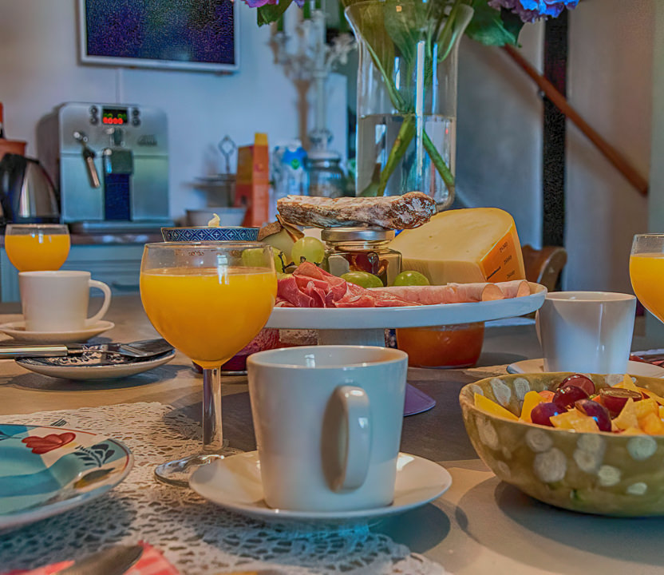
<question>Would the white coffee cup near [328, 424] make it through a 4 cm-wide passage?</question>
<answer>No</answer>
<question>For a two-finger grasp, how wide is the glass of orange juice near [207, 319]? Reply in plain English.</question>
<answer>Close to 7.7 cm.</answer>
<question>Pick the nearer of the white coffee cup near [328, 424] and the wedge of cheese. Reply in plain English.</question>
<answer>The white coffee cup, it seems.</answer>
<question>please estimate depth for the glass of orange juice near [207, 319]
Reply in plain English.</question>
<answer>Around 74.8 cm.</answer>
<question>Give the depth of the ceramic cake stand near [397, 316] relative to the camera. Reply in plain English.</question>
<answer>That's 78.7 cm.</answer>
<question>real length of the glass of orange juice near [207, 319]? Reply in plain English.</question>
<answer>close to 15.9 cm</answer>
<question>depth of the white saucer near [249, 492]
Reply in plain English.</question>
<answer>Maybe 66.9 cm.</answer>
